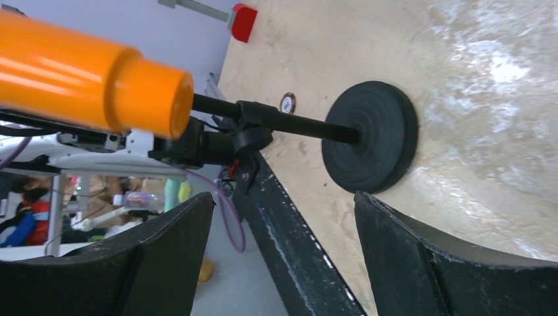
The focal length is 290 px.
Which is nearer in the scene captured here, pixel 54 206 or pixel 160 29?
pixel 160 29

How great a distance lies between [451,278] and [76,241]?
2.92 meters

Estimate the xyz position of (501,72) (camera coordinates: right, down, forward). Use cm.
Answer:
(15.2, -6.3, 19.8)

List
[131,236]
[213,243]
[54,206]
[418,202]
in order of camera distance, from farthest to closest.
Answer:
[54,206], [213,243], [418,202], [131,236]

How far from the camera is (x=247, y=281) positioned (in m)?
0.48

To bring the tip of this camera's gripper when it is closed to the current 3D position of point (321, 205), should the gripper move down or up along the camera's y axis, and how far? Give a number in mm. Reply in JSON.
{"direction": "down", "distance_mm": 27}

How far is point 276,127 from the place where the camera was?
215 millimetres

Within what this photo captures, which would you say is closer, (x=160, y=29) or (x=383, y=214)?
(x=383, y=214)

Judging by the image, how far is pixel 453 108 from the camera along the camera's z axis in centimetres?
22.5

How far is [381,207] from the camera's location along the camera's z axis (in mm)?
112

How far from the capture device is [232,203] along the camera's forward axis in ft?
1.85

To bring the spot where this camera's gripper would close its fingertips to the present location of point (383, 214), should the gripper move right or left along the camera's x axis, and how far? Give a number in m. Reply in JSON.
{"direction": "right", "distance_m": 0.039}

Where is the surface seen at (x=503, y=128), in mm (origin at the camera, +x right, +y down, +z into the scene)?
(151, -23, 195)

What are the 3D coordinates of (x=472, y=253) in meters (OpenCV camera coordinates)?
(0.047, 0.023, 0.070)

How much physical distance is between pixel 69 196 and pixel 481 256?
1.31 metres

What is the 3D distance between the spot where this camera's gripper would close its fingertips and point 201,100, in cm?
9.5

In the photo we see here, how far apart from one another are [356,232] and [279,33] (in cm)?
34.0

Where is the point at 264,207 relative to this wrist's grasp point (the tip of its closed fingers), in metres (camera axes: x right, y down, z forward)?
(-0.030, 0.046, 0.310)

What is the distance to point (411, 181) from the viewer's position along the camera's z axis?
0.822ft

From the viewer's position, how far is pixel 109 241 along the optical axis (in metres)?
0.08

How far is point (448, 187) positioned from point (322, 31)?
256 mm

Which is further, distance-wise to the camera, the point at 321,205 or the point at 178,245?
the point at 321,205

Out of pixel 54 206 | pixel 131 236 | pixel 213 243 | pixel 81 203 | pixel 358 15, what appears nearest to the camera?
pixel 131 236

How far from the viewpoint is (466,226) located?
0.21 metres

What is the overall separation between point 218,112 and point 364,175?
0.15m

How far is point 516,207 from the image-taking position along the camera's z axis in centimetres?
18.6
